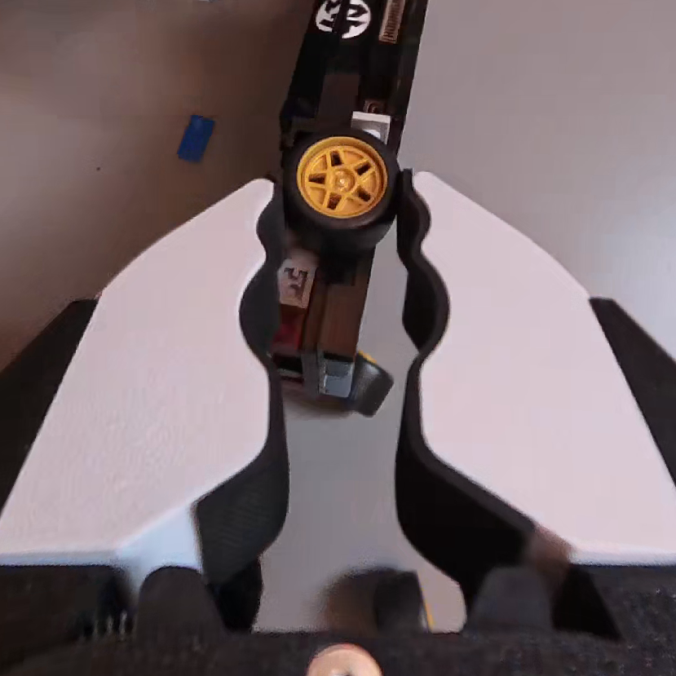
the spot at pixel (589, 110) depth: 22.0 centimeters.
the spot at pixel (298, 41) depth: 22.5 centimeters.
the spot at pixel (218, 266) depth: 10.1 centimeters.
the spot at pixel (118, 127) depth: 22.8 centimeters.
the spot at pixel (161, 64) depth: 22.7 centimeters.
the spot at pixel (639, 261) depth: 21.9 centimeters.
